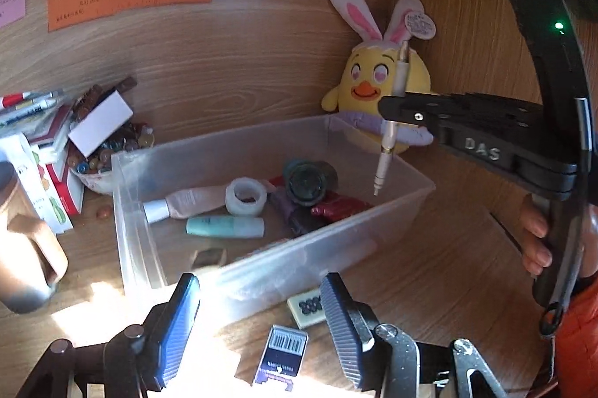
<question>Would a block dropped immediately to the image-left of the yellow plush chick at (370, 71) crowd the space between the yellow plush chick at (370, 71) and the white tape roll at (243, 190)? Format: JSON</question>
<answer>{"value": "yes"}</answer>
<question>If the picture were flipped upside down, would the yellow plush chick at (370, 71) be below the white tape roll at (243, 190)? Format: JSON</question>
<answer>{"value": "yes"}</answer>
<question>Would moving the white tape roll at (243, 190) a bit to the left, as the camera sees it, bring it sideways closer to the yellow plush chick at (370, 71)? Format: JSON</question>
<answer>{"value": "no"}</answer>
